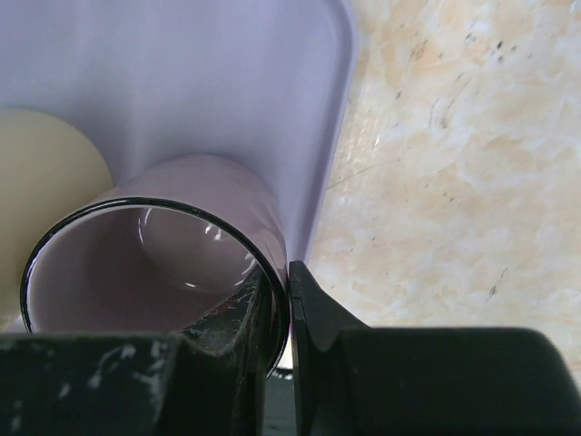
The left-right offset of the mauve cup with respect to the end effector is 2.7 inches left.
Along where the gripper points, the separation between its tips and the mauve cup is 1.4 inches.
